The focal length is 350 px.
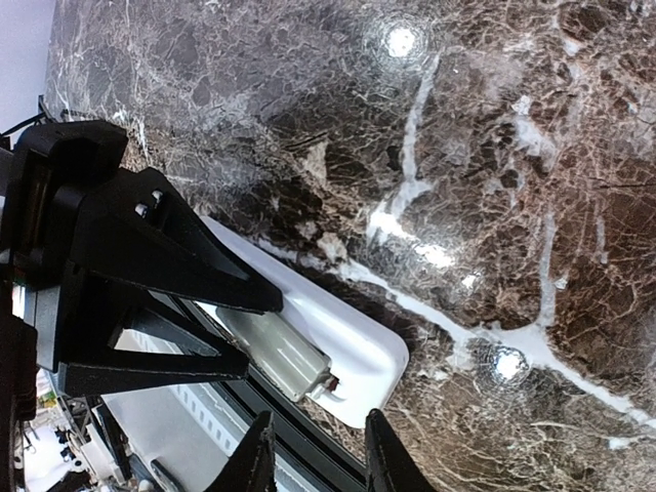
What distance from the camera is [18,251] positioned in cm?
7.9

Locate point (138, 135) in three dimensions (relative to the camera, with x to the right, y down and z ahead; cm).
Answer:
(-12.9, -7.9, 22.1)

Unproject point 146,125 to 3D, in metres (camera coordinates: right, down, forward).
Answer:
(-0.118, -0.083, 0.212)

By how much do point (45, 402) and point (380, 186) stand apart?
342.3cm

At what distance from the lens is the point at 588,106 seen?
7.3 cm

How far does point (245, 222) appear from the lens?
16.9cm

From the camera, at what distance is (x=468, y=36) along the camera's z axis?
0.09m

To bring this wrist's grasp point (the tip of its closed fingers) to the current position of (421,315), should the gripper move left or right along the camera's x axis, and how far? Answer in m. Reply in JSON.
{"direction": "right", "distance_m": 0.037}

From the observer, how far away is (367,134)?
11.9 cm

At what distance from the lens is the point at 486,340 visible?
0.358 feet

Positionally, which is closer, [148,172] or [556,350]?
[556,350]

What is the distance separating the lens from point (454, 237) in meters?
0.11

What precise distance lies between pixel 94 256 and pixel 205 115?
0.11 metres

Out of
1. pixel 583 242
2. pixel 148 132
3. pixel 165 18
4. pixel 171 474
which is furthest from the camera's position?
pixel 171 474

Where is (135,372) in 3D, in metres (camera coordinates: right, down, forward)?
(-0.067, 0.046, 0.112)

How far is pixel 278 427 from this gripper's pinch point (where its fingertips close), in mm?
124

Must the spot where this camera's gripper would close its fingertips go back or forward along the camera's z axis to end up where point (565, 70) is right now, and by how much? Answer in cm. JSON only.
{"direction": "back", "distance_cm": 1.9}

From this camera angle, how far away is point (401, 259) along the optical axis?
0.12 m

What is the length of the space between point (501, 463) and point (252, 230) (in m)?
0.16

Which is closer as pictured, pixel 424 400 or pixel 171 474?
pixel 424 400

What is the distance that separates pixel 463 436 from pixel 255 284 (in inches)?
4.13

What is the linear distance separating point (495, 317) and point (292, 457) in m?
0.17

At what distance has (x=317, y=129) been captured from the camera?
131mm

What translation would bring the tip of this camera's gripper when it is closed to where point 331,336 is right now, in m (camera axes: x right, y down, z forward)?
(0.004, -0.019, 0.032)

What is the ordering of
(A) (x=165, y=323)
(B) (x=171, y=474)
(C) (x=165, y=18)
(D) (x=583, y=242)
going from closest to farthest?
(D) (x=583, y=242) → (A) (x=165, y=323) → (C) (x=165, y=18) → (B) (x=171, y=474)

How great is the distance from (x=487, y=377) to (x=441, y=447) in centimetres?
4.4
